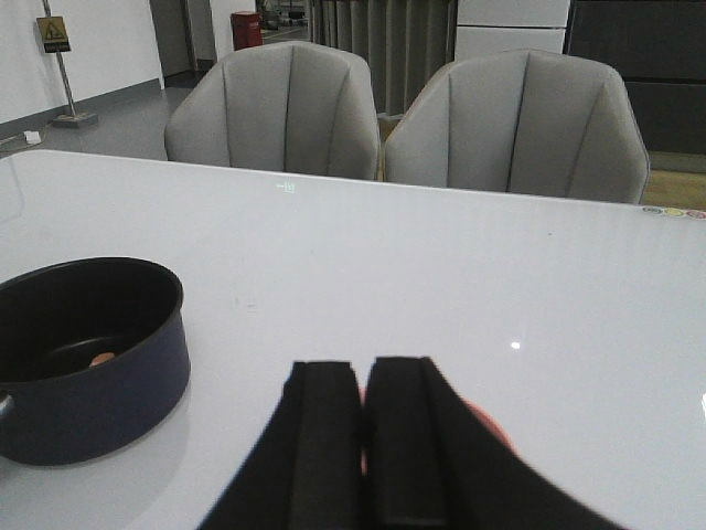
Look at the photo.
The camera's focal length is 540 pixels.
Is point 493,498 farther from the camera than point 74,405?
no

Estimate depth: point 61,334. Round it. Reply in plain English.
In camera coordinates, point 61,334 has a depth of 49 centimetres.

Point 177,415 nearer to the lens than point 353,102?
yes

which of point 214,367 and point 466,146 does the camera see from farther away
Reply in plain English.
Comparing point 466,146 and point 214,367, the more distant object is point 466,146.

What is the true 3D distance from point 353,102 to point 493,498? Round it. Reply in plain English.
The 3D distance between point 353,102 and point 493,498 comes to 103 centimetres.

